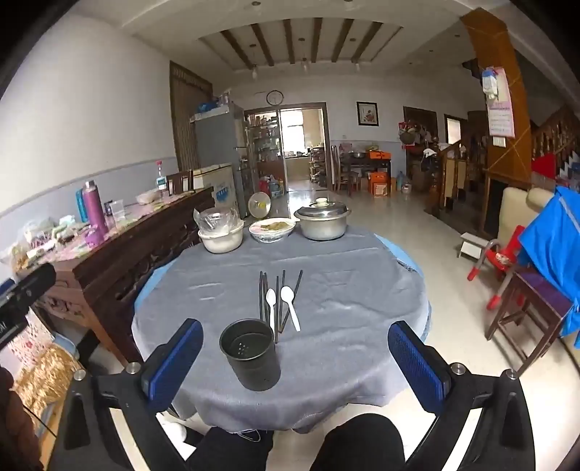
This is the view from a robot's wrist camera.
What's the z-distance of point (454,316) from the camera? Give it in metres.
1.098 m
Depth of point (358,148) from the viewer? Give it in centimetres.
442.9 cm
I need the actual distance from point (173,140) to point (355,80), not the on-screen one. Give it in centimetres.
402.9 cm
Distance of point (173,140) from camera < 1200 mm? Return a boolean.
false
